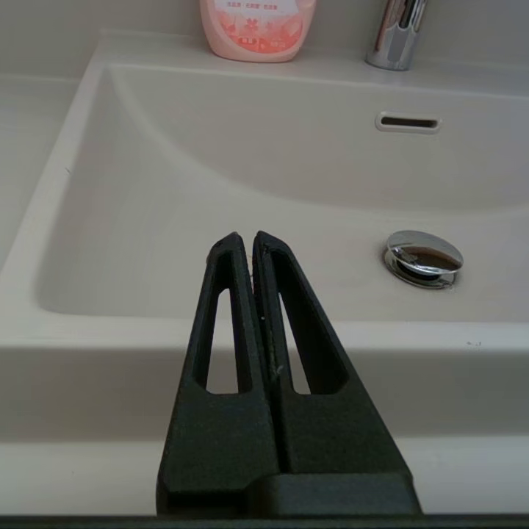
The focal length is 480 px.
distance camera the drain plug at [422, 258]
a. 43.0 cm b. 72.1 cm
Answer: a. 43.0 cm
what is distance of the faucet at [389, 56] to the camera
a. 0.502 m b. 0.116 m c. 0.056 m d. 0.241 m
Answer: a. 0.502 m
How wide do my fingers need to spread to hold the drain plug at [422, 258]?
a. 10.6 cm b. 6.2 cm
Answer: b. 6.2 cm
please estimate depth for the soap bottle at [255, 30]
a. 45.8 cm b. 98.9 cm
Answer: a. 45.8 cm
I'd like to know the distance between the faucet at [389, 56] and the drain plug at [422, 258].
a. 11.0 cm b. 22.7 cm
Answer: b. 22.7 cm
